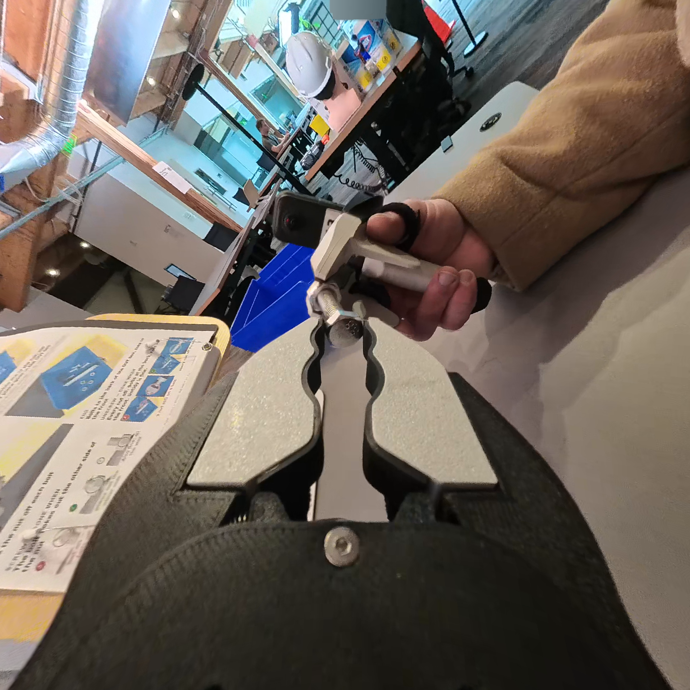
Quick one: depth of the grey desk at column 597, row 410?

Approx. 0.198 meters.

Order the tan sleeve at column 578, row 157 and the spot at pixel column 406, row 196 by distance to the camera: which is closest?

The tan sleeve at column 578, row 157.

Tell me the distance between the camera and the instruction sheet at column 93, row 410.

Approx. 0.326 meters.

